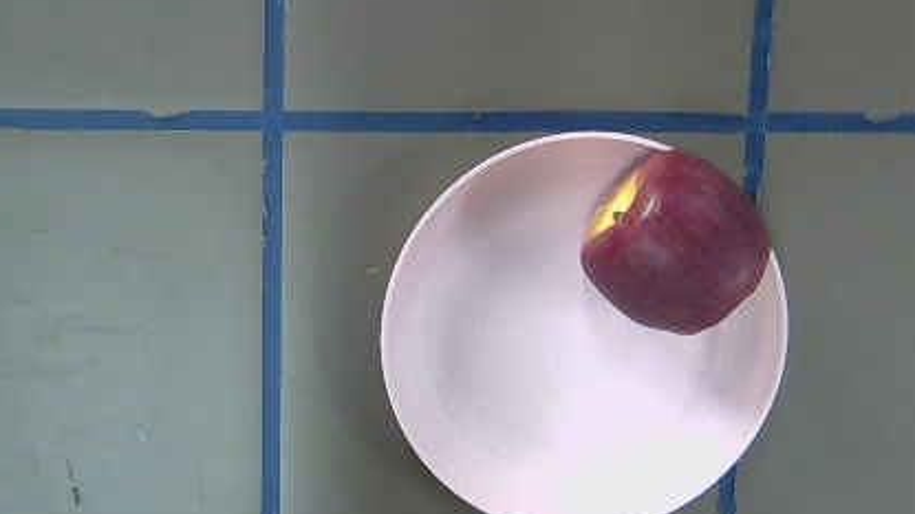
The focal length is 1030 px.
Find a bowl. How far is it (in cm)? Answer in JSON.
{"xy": [567, 418], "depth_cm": 52.6}
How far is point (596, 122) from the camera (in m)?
0.509
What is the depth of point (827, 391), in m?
0.530
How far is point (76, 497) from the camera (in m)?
0.538
